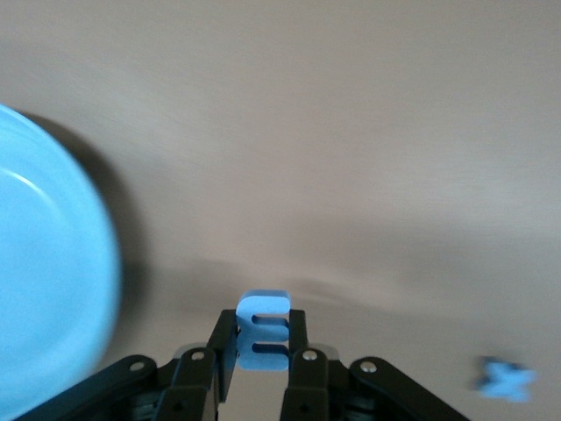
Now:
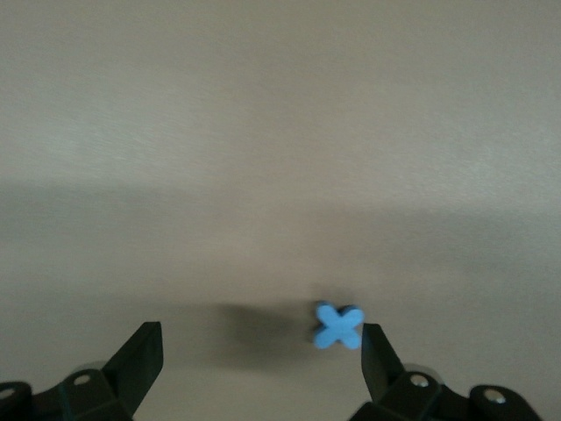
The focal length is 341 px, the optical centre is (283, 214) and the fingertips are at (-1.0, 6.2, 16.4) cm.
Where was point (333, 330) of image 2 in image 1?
[505, 384]
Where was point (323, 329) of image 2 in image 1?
[496, 382]
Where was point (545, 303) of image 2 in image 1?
out of view
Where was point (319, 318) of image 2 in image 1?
[491, 371]
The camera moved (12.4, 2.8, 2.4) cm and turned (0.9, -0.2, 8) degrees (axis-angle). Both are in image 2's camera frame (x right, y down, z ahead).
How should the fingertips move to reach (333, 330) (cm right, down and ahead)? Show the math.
In image 1: (505, 384)
Lens distortion: small
With the camera's turn undone = (505, 384) rotated by (-0.9, 0.2, -8) degrees = (530, 358)
Shift in x = 530 − 333 = 197 px
Pixels from centre = 530 − 283 = 247 px
Depth = (focal length × move right − pixels from centre × move ahead) ÷ shift = (341 × 12.4 − 247 × 2.4) ÷ 197 = (4228.4 − 592.8) ÷ 197 = 3635.6 ÷ 197 = 18.5 cm
Right of the camera = (x − centre x) × depth ÷ focal length = (333 − 283) × 18.5 ÷ 341 = 2.7 cm
Down from the camera = (y − centre y) × depth ÷ focal length = (330 − 214) × 18.5 ÷ 341 = 6.3 cm
Offset = (right, down, depth) − fingertips = (2.7, 6.3, 18.5) − (-1.0, 6.2, 16.4) = (3.7, 0.1, 2.1) cm
If I closed now, would that point be between the fingertips? no
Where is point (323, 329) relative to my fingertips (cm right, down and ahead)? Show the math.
In image 1: (496, 382)
Lens distortion: small
With the camera's turn undone = (496, 382) rotated by (-0.9, 0.2, -8) degrees = (521, 357)
Shift in x = 521 − 323 = 198 px
Pixels from centre = 521 − 283 = 238 px
Depth = (focal length × move right − pixels from centre × move ahead) ÷ shift = (341 × 12.4 − 238 × 2.4) ÷ 198 = (4228.4 − 571.2) ÷ 198 = 3657.2 ÷ 198 = 18.5 cm
Right of the camera = (x − centre x) × depth ÷ focal length = (323 − 283) × 18.5 ÷ 341 = 2.2 cm
Down from the camera = (y − centre y) × depth ÷ focal length = (329 − 214) × 18.5 ÷ 341 = 6.2 cm
Offset = (right, down, depth) − fingertips = (2.2, 6.2, 18.5) − (-1.0, 6.2, 16.4) = (3.2, 0.0, 2.1) cm
If I closed now, would that point be between the fingertips? no
